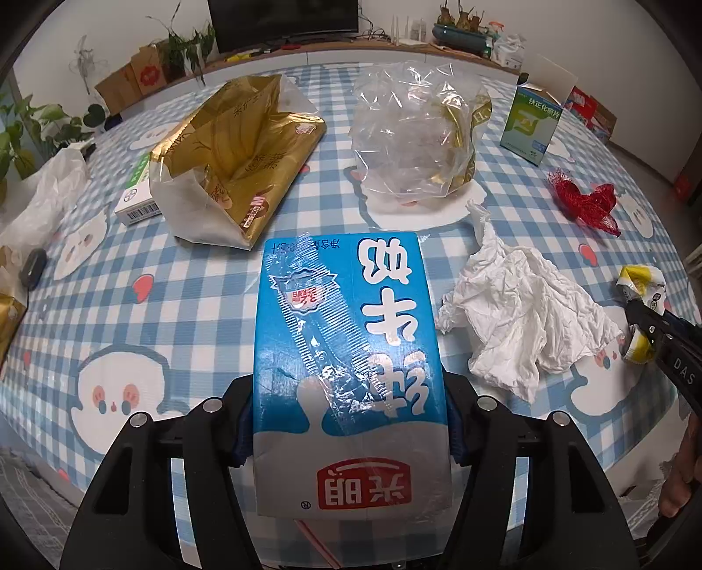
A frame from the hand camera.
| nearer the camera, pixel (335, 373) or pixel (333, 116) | pixel (335, 373) |
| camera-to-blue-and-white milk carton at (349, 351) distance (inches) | 3.4 |
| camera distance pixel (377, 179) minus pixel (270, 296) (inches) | 2.8 |
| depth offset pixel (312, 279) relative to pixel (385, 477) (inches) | 1.3 |
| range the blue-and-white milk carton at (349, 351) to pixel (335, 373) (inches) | 0.3 |
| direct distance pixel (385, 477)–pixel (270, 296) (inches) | 2.8 |
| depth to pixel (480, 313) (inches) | 4.4 |
